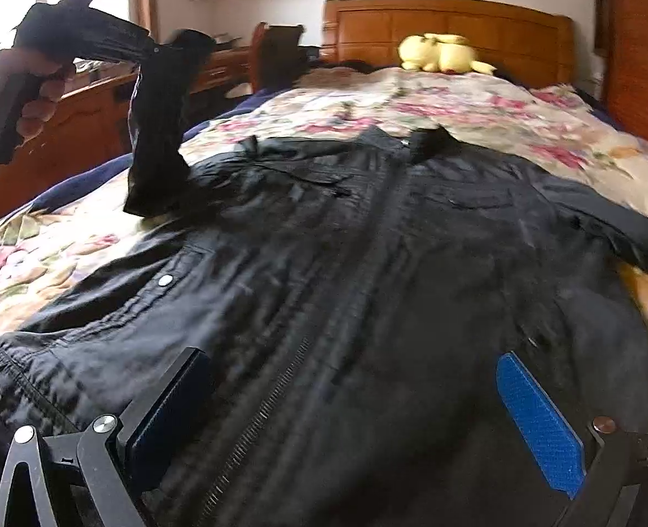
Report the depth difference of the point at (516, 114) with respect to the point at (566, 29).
Around -272mm, I think.
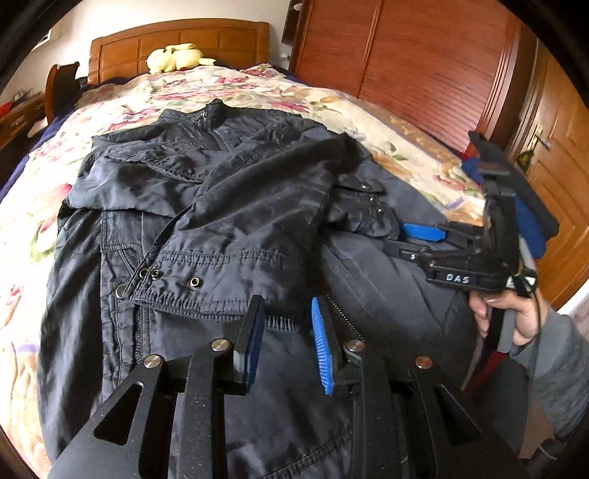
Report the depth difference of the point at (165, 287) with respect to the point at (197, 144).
Around -196mm, I think.
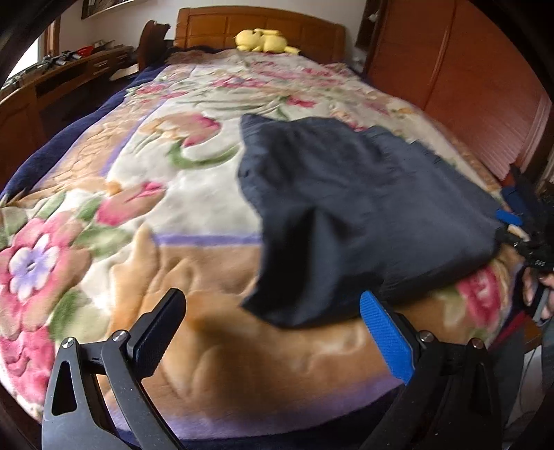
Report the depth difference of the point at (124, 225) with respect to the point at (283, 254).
Around 39mm, I think.
